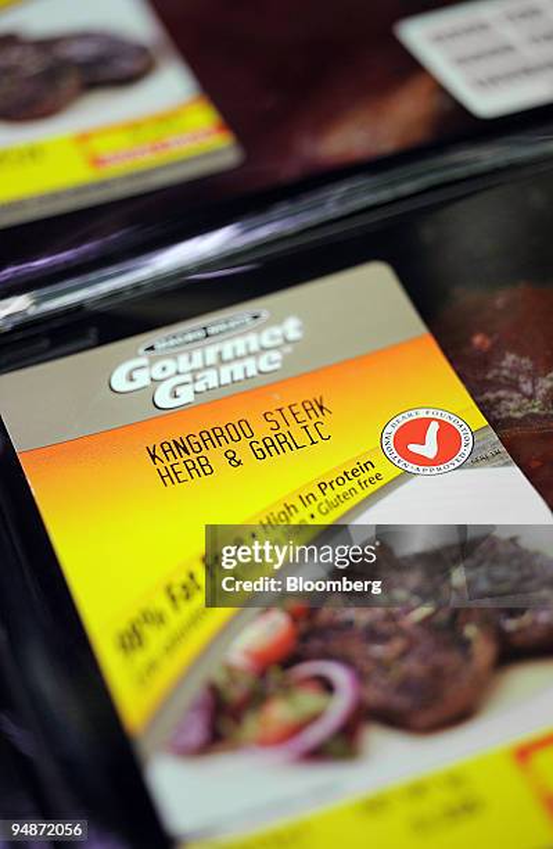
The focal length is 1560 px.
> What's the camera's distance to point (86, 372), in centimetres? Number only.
37.9
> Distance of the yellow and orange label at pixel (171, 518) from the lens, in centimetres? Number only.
34.3
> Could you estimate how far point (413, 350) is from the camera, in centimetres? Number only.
37.6
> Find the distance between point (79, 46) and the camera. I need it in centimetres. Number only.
44.4
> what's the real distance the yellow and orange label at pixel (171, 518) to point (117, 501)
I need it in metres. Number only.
0.013
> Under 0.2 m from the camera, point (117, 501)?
No
